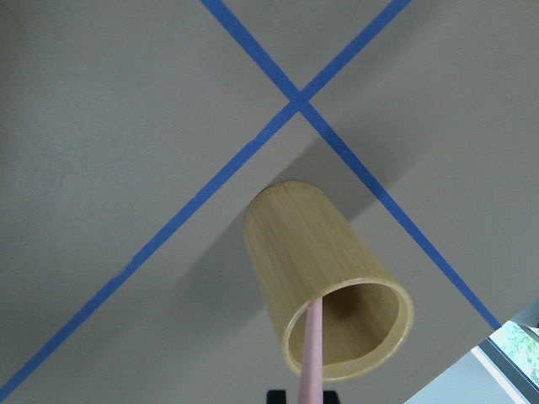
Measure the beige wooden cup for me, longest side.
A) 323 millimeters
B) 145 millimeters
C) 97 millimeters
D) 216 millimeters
B)
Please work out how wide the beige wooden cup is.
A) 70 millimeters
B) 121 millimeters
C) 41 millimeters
A)
